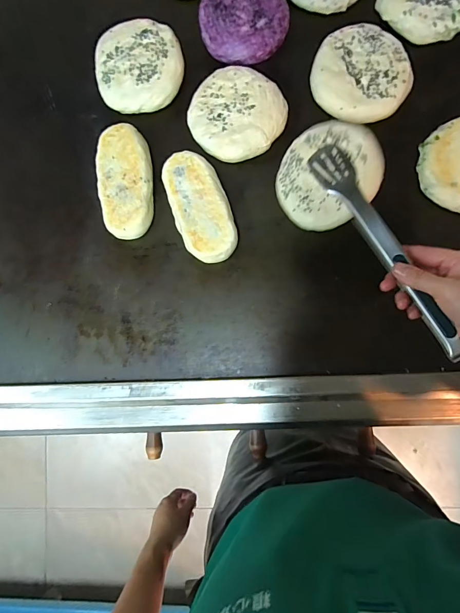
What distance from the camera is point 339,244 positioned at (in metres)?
0.42

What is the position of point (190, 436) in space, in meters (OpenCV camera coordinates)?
(-0.162, 0.534, 1.418)

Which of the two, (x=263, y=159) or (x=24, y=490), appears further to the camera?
(x=24, y=490)

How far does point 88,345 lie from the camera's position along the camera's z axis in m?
0.46

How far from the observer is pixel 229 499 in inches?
20.68

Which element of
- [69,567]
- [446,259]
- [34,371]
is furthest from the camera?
[69,567]

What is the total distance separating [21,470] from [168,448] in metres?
0.64

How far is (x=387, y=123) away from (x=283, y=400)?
14.70 inches

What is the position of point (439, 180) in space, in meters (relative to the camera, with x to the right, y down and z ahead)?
(0.247, -0.148, 0.405)

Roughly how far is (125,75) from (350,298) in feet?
1.35

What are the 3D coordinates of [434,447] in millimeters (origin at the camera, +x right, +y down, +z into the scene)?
(752, 518, 1265)

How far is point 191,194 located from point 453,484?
1433 mm

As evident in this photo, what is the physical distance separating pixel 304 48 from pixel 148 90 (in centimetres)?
22.1

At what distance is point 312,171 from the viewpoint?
1.354 ft

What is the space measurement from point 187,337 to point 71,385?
169mm

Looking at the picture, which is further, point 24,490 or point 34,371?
point 24,490

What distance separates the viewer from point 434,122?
437mm

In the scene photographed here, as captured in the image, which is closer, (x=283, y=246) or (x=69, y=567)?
(x=283, y=246)

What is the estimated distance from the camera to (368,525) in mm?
254

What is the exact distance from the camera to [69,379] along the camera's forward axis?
46.0 centimetres

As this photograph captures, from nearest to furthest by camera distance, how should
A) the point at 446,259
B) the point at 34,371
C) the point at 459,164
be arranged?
the point at 446,259 < the point at 459,164 < the point at 34,371

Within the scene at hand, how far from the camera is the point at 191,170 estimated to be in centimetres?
43.4

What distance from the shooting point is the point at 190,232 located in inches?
16.90
